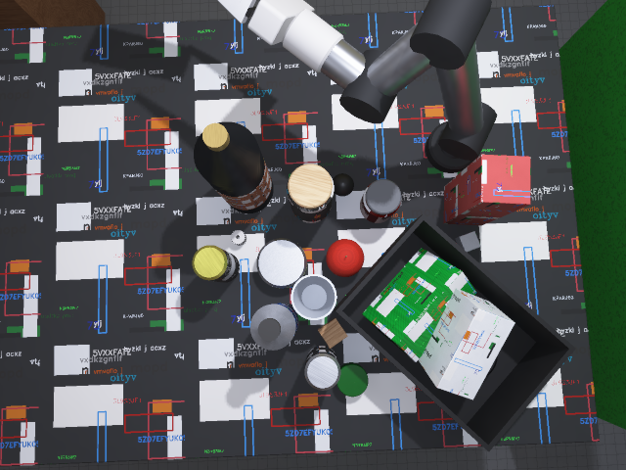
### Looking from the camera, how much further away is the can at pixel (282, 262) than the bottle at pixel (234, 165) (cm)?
21.1 cm.

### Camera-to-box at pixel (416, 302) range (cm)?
80.5 cm.

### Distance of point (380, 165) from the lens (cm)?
92.9 cm.

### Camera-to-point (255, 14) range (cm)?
65.3 cm.

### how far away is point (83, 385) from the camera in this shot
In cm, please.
88.7 cm.

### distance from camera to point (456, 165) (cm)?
89.2 cm.

